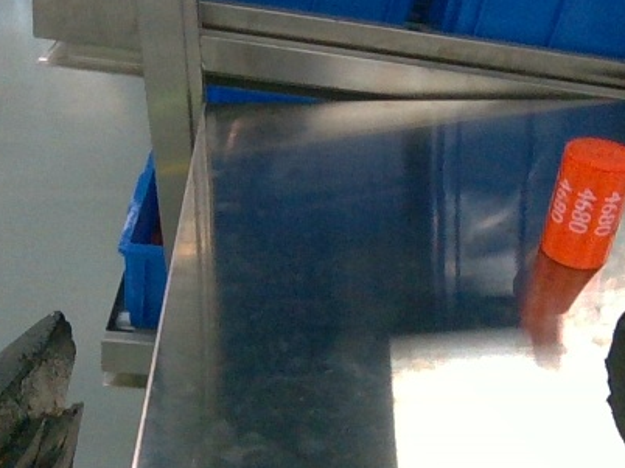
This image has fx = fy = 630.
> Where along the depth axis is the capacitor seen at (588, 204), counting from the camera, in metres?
Its depth is about 0.425 metres.
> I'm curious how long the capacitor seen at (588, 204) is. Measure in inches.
That's around 3.7 inches.
